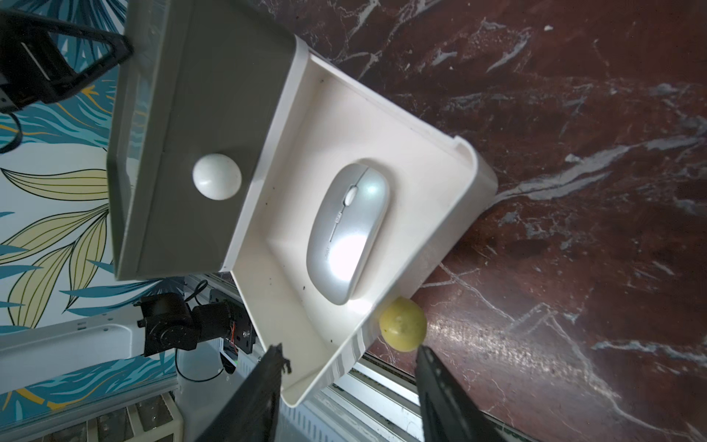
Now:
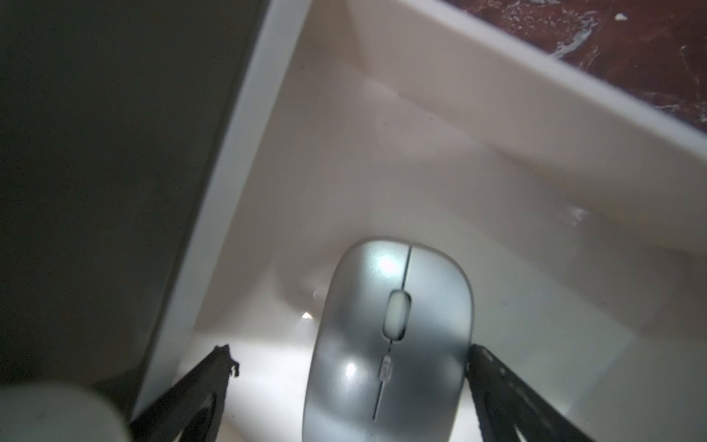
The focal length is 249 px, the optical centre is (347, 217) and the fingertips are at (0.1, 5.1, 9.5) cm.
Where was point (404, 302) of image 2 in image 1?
[355, 190]
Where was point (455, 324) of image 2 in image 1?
[375, 194]
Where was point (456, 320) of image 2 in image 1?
[376, 192]
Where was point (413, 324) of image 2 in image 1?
[357, 198]
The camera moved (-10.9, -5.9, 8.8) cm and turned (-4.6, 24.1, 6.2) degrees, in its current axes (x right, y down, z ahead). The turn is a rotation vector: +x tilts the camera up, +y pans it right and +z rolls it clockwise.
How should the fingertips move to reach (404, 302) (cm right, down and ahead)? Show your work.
Same point in image 1: (355, 190)
Lens distortion: small
Without the rotation = (355, 190) rotated by (4.6, -24.1, -6.2) degrees = (240, 171)
Disparity in x = 240 - 404 = -164 px
Pixels from centre = 240 - 347 = -107 px
Depth = (focal length * move right - pixels from centre * move ahead) / disparity = (249 * (-10.9) - (-107) * 8.8) / (-164) = (-2714.1 - (-941.6)) / (-164) = -1772.5 / (-164) = 10.8 cm
Right of the camera ≈ 2.5 cm
Down from the camera ≈ 3.4 cm
From the fingertips = (right, down, depth) - fingertips = (2.5, 3.4, 10.8) - (0.1, 5.1, 9.5) = (2.4, -1.7, 1.3) cm
Would the fingertips close on that exact spot? no
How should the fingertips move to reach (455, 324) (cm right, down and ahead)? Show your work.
Same point in image 1: (375, 194)
Lens distortion: small
Without the rotation = (375, 194) rotated by (4.6, -24.1, -6.2) degrees = (263, 175)
Disparity in x = 263 - 455 = -192 px
Pixels from centre = 263 - 347 = -84 px
Depth = (focal length * move right - pixels from centre * move ahead) / disparity = (249 * (-10.9) - (-84) * 8.8) / (-192) = (-2714.1 - (-739.2)) / (-192) = -1974.9 / (-192) = 10.3 cm
Right of the camera ≈ 4.5 cm
Down from the camera ≈ 4.1 cm
From the fingertips = (right, down, depth) - fingertips = (4.5, 4.1, 10.3) - (0.1, 5.1, 9.5) = (4.4, -1.0, 0.8) cm
Would the fingertips close on that exact spot? maybe
